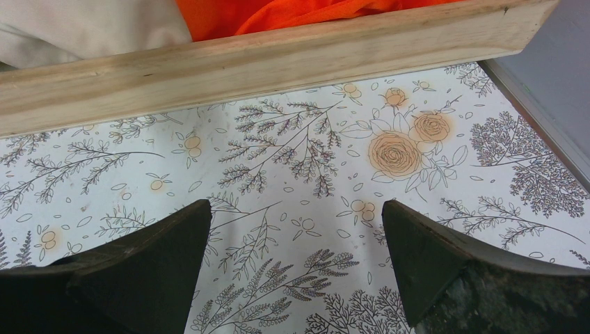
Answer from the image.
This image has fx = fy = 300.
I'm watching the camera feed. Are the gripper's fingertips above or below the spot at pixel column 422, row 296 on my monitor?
above
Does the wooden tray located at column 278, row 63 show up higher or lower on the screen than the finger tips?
higher
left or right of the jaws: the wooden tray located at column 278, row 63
left
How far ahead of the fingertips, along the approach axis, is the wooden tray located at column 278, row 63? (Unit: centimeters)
13cm
